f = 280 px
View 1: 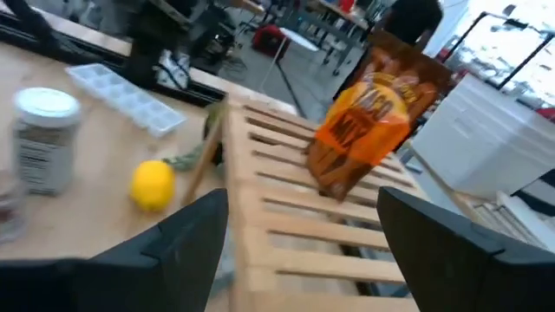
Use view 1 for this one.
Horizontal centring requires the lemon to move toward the right.
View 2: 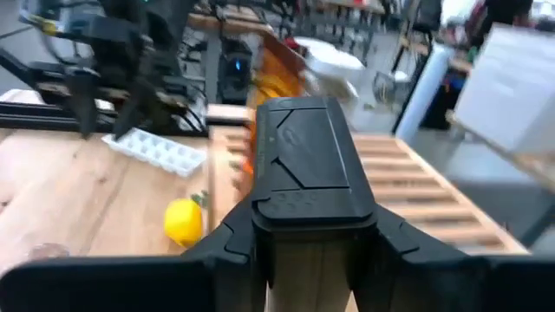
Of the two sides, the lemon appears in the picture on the left.
